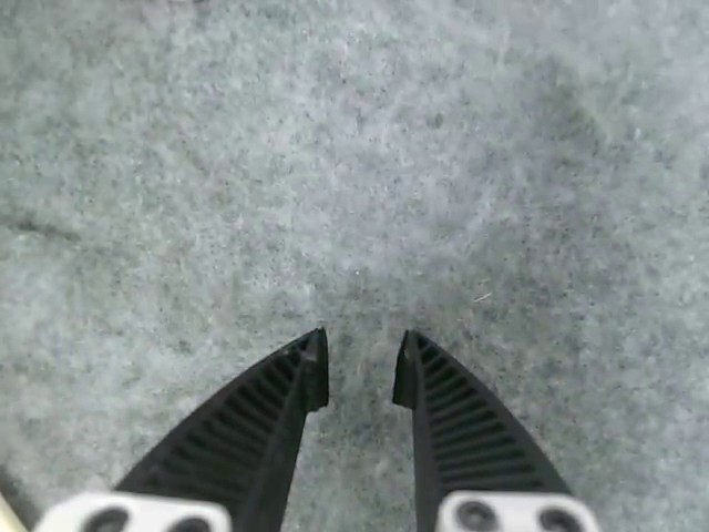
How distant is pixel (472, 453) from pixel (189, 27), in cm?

13.9 cm

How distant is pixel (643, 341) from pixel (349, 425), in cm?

9.0 cm

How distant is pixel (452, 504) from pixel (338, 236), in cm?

8.7 cm

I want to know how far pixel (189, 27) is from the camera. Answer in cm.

14.8 cm

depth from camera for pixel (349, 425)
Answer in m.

0.138 m

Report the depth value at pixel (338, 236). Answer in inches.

5.7 in

